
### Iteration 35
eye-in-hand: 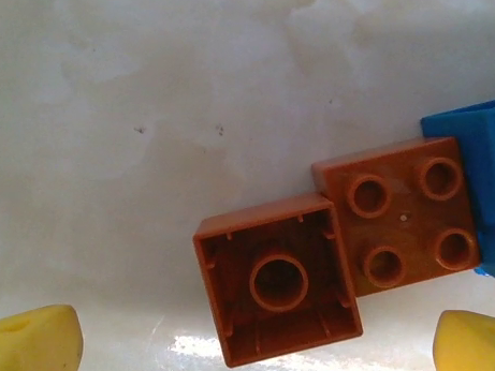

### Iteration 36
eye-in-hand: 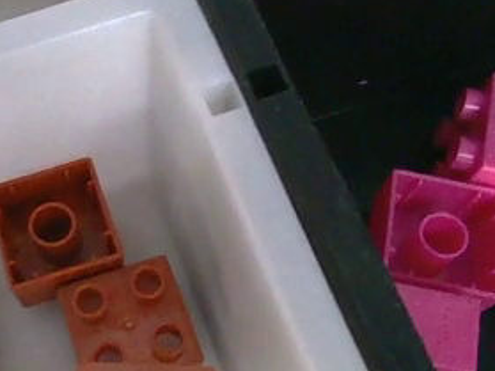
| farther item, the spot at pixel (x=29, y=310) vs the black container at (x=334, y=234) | the spot at pixel (x=29, y=310) |
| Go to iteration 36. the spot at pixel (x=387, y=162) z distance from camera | 23.2 cm |
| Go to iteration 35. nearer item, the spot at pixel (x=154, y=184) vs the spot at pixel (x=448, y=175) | the spot at pixel (x=448, y=175) |
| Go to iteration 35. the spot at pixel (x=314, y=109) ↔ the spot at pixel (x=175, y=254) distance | 5.5 cm |
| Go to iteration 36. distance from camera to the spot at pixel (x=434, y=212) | 20.5 cm |
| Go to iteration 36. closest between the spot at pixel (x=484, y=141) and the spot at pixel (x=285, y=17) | the spot at pixel (x=285, y=17) |
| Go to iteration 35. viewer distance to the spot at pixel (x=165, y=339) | 11.9 cm |
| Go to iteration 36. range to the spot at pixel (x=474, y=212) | 20.6 cm |
